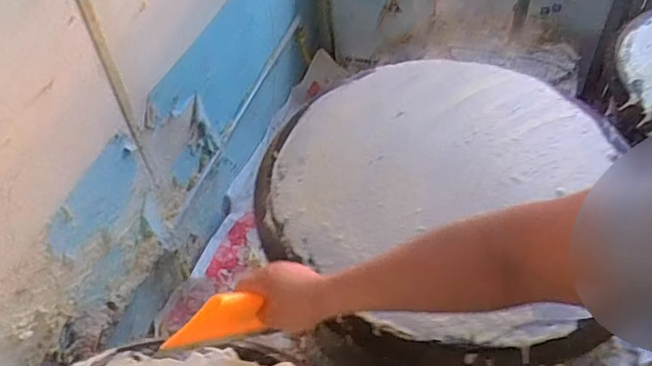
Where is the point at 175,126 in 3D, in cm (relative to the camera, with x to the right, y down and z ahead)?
(-38.1, -14.4, 135.6)

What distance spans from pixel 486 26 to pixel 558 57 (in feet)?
1.259

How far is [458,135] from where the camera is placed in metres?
0.952

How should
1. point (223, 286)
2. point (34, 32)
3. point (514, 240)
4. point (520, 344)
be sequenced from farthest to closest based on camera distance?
point (223, 286) → point (34, 32) → point (520, 344) → point (514, 240)

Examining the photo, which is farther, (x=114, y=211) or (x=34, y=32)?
(x=114, y=211)

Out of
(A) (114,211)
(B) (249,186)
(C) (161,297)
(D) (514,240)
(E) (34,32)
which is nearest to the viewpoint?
(D) (514,240)

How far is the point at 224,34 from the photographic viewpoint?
1.519 meters

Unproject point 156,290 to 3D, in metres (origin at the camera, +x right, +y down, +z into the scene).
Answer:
(-0.449, 0.285, 1.415)

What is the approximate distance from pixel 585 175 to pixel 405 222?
31.1 cm

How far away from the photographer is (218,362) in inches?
27.86

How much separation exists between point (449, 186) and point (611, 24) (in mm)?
1389

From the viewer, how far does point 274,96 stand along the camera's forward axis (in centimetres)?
198.2

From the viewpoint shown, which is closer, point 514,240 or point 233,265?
point 514,240

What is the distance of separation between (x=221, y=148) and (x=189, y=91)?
0.266m

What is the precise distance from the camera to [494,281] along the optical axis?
471 mm

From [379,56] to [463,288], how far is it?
1.963 m

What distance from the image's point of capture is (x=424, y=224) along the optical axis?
81.9cm

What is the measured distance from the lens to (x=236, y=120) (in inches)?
67.38

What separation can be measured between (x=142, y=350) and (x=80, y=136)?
495mm

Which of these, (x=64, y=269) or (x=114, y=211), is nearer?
(x=64, y=269)

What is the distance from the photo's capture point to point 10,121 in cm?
85.2

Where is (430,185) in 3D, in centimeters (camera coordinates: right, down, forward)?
(16.9, 0.4, 86.8)

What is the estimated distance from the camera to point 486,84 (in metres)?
1.062
